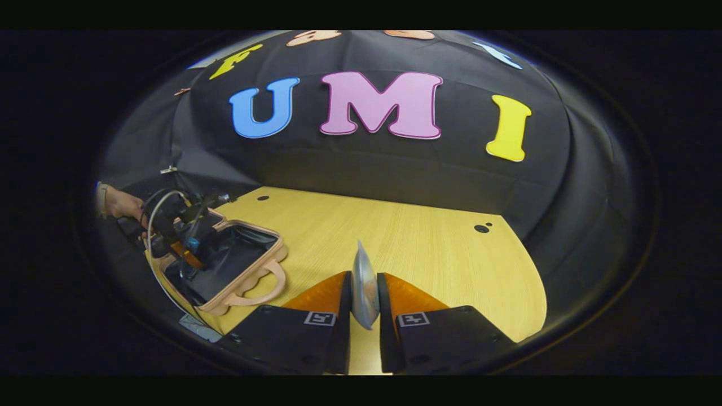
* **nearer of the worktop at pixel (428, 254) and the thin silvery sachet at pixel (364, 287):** thin silvery sachet
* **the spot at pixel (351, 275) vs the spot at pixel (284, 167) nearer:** spot at pixel (351, 275)
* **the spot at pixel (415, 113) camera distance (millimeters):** 402
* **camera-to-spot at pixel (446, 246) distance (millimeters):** 430
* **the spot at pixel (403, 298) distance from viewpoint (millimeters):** 95
